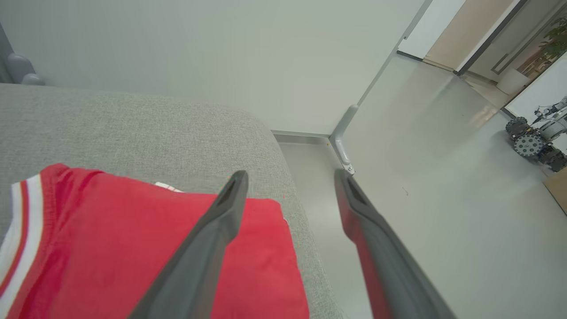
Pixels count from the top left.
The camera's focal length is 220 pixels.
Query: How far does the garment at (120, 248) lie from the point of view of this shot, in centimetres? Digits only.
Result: 14.0
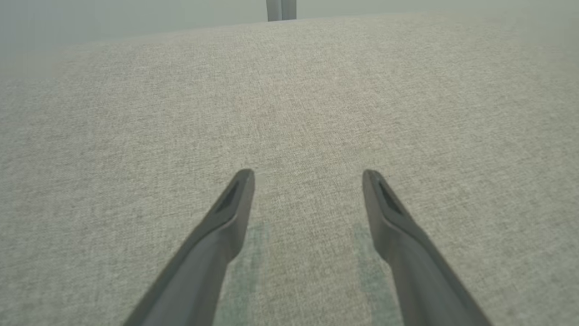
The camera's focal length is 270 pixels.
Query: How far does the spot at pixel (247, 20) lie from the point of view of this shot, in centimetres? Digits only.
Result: 59.1
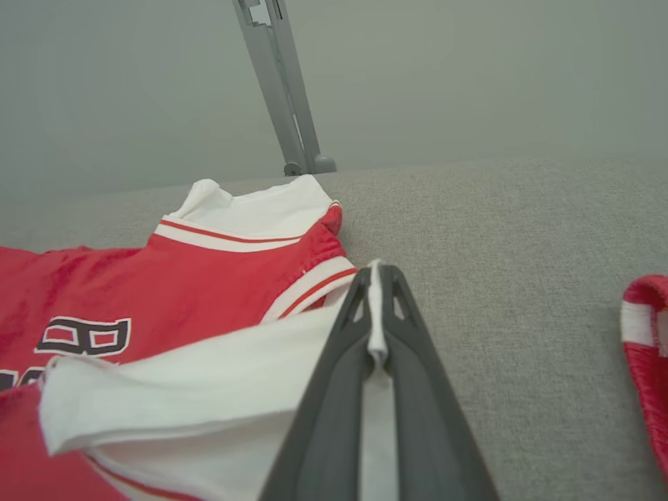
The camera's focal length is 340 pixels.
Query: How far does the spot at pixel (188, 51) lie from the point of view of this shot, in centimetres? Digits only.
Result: 56.7
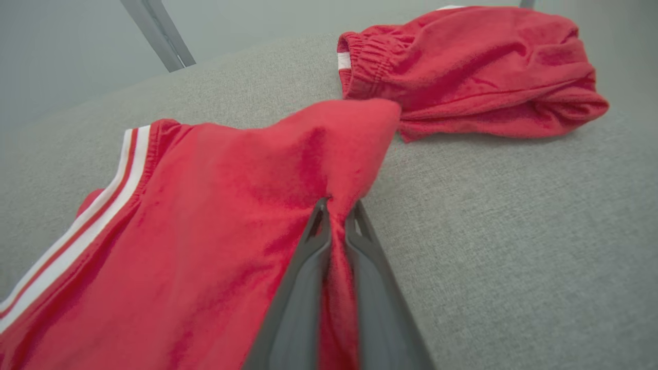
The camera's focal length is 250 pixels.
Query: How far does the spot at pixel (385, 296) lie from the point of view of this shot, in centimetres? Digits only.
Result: 6.2
